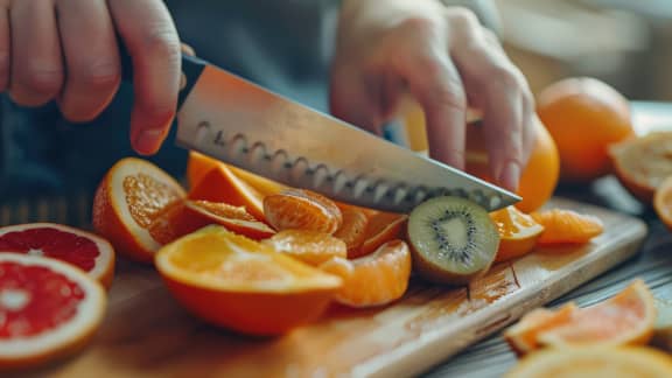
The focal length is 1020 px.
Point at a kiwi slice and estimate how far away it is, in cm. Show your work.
Location: (452, 239)
Edges: (410, 215), (491, 263)
Size in the image = √((491 − 410)² + (263 − 215)²) = 94 px
Real size ≈ 4.9 cm
Depth = focal length × real size ÷ size in the image = 1020 × 4.9 ÷ 94 = 53.2 cm
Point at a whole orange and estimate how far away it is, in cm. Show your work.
Location: (585, 125)
Edges: (576, 77), (593, 179)
Size in the image = √((593 − 576)² + (179 − 77)²) = 103 px
Real size ≈ 7.1 cm
Depth = focal length × real size ÷ size in the image = 1020 × 7.1 ÷ 103 = 70.3 cm
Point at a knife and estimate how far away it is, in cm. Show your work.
Location: (307, 146)
Edges: (125, 79), (513, 202)
Size in the image = √((513 − 125)² + (202 − 79)²) = 407 px
Real size ≈ 22.2 cm
Depth = focal length × real size ÷ size in the image = 1020 × 22.2 ÷ 407 = 55.6 cm
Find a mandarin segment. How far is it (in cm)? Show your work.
Location: (373, 275)
Edges: (335, 296), (411, 261)
Size in the image = √((411 − 335)² + (296 − 261)²) = 84 px
Real size ≈ 4.0 cm
Depth = focal length × real size ÷ size in the image = 1020 × 4.0 ÷ 84 = 48.6 cm
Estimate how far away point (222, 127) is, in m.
0.551
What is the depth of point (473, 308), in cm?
50.4
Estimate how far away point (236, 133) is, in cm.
55.3
